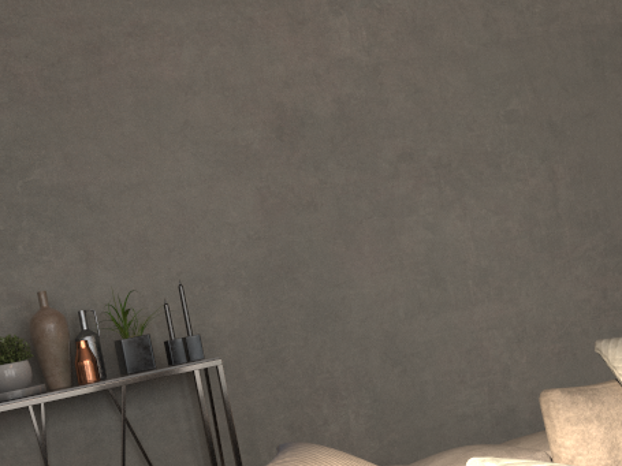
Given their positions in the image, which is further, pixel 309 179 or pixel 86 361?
pixel 309 179

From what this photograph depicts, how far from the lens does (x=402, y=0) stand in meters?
5.22

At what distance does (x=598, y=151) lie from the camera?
5.53 meters

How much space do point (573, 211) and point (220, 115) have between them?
5.50ft

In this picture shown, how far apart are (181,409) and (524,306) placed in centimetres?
161

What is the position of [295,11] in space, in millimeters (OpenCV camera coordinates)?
(-65, -905, 5013)

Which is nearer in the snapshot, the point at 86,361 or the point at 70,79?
the point at 86,361

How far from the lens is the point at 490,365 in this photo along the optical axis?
516 centimetres

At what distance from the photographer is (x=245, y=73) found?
16.0 ft

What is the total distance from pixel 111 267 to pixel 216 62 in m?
0.94

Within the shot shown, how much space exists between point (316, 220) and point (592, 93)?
1503 millimetres

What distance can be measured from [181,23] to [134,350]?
1337mm

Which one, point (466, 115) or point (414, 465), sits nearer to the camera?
point (414, 465)

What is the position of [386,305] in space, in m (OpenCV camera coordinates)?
(0.31, 0.30, 5.00)

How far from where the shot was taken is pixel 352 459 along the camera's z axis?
2143 millimetres

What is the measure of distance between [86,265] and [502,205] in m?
1.86

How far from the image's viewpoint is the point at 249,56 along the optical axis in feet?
16.1

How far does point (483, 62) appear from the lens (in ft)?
17.5

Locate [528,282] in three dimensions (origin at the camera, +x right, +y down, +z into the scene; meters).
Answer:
(0.94, 0.22, 5.29)

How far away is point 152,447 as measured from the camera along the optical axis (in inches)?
178

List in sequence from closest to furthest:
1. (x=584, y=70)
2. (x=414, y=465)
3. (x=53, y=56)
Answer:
(x=414, y=465), (x=53, y=56), (x=584, y=70)

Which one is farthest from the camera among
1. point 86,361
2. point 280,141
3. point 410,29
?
point 410,29

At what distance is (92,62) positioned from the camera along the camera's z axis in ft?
15.2
